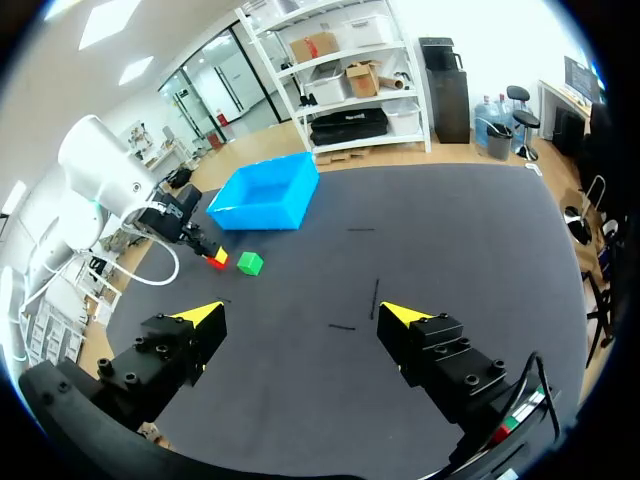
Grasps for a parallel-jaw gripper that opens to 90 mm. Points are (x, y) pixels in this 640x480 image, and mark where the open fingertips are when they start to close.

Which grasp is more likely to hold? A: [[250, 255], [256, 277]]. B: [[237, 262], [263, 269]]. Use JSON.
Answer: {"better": "A", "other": "blocked"}

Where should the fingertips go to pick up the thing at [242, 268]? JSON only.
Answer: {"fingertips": [[249, 277], [260, 255]]}

